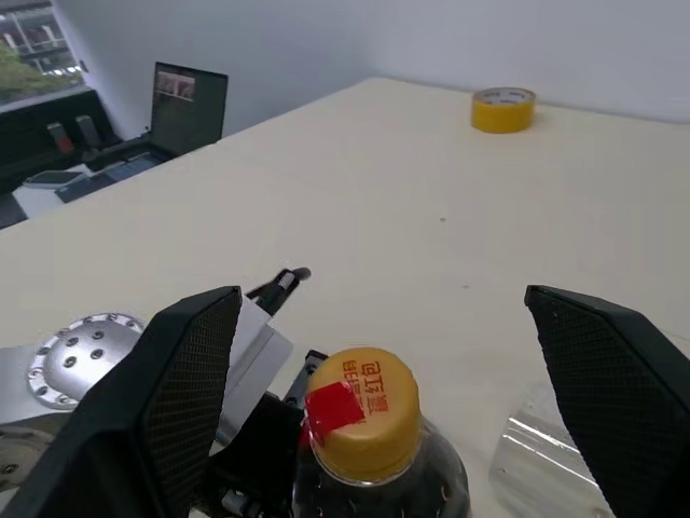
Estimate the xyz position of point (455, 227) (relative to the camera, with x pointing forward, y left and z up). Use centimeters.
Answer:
(42.5, -11.6, 3.3)

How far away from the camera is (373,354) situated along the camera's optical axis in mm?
119

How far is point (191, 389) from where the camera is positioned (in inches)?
2.86

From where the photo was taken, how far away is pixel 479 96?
0.610 meters

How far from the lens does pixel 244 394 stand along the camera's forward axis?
144 millimetres

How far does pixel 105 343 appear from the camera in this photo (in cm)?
19.3

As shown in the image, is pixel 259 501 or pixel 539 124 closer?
pixel 259 501

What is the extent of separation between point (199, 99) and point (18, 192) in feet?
1.567

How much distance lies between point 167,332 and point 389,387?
0.061m

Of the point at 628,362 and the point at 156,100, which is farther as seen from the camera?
the point at 156,100

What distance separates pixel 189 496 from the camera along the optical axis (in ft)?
0.235

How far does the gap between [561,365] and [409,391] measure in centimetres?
3.8

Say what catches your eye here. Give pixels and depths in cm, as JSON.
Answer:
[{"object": "yellow cap", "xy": [361, 408], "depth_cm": 10.7}]

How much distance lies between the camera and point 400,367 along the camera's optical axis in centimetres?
11.6

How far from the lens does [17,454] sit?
7.06 inches

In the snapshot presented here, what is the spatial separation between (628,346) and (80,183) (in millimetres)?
1078

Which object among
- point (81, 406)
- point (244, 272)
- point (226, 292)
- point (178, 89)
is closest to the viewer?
point (81, 406)

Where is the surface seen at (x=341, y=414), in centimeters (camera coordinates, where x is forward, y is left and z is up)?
(10.7, 0.0, -3.9)
